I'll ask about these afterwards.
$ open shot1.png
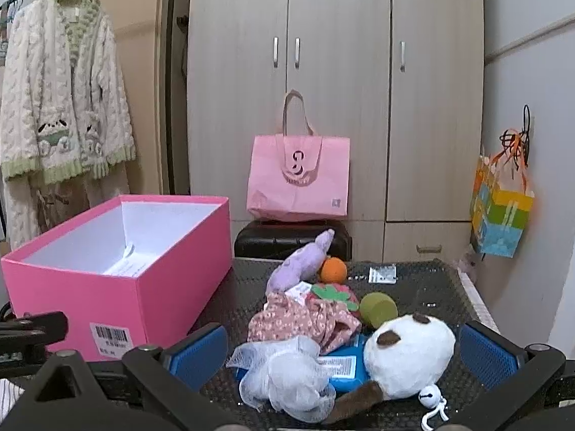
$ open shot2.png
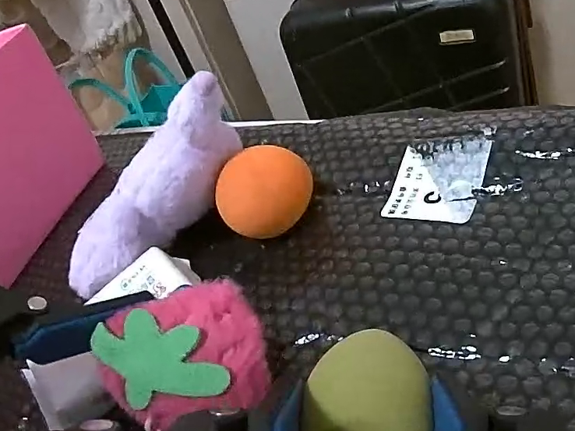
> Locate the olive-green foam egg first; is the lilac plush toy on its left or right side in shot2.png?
left
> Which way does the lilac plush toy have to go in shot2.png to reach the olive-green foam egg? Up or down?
down
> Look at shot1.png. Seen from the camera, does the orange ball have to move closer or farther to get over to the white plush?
closer
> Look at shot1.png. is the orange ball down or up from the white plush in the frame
up
